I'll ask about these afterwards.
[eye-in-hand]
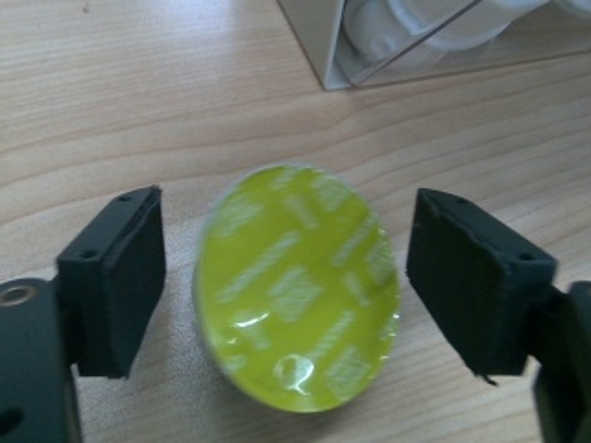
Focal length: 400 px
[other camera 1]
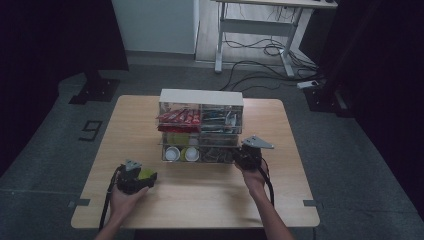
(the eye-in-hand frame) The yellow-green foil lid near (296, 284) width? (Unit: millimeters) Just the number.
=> 45
